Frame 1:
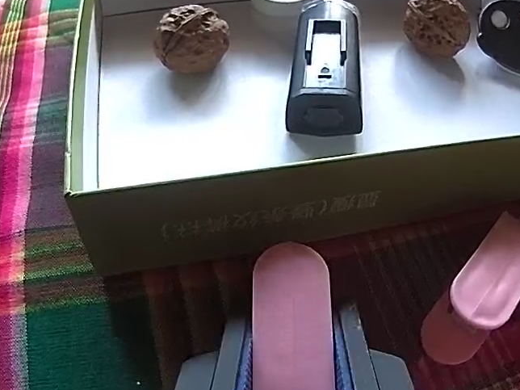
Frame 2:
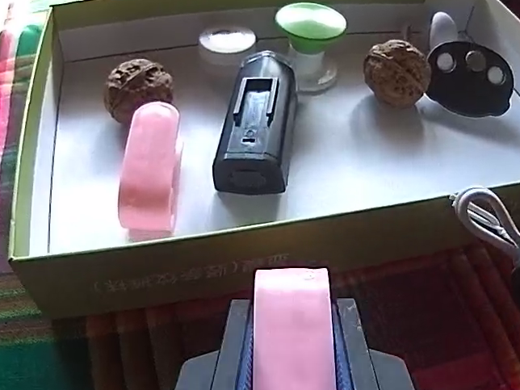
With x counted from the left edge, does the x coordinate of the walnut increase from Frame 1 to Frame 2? Yes
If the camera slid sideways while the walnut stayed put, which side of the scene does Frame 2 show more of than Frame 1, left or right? Left
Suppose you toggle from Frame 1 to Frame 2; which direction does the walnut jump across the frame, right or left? Right
